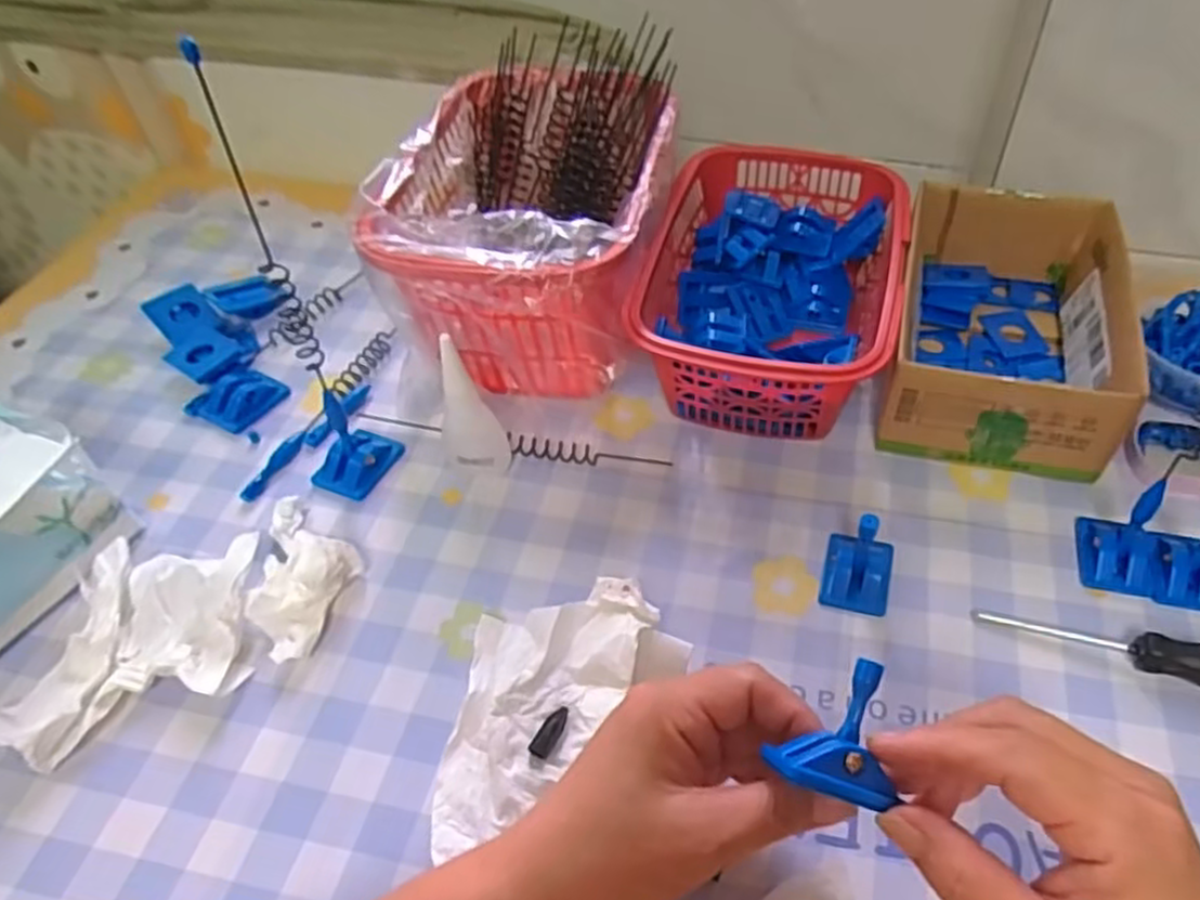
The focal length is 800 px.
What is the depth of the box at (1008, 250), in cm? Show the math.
Opposite edges: (1010, 190), (1010, 469)
True size ≈ 17.0 cm
Apparent size = 469 − 190 = 279 px
Distance from the camera = focal length × true size ÷ apparent size = 800 × 17.0 ÷ 279 = 48.7 cm
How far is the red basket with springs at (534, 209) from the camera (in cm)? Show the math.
Opposite edges: (515, 29), (515, 395)
True size ≈ 23.4 cm
Apparent size = 395 − 29 = 366 px
Distance from the camera = focal length × true size ÷ apparent size = 800 × 23.4 ÷ 366 = 51.1 cm
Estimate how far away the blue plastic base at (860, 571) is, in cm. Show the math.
Opposite edges: (868, 513), (850, 612)
True size ≈ 5.1 cm
Apparent size = √((868 − 850)² + (612 − 513)²) = 101 px
Distance from the camera = focal length × true size ÷ apparent size = 800 × 5.1 ÷ 101 = 40.4 cm
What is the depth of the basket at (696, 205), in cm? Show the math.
Opposite edges: (768, 146), (768, 438)
True size ≈ 18.3 cm
Apparent size = 438 − 146 = 292 px
Distance from the camera = focal length × true size ÷ apparent size = 800 × 18.3 ÷ 292 = 50.1 cm
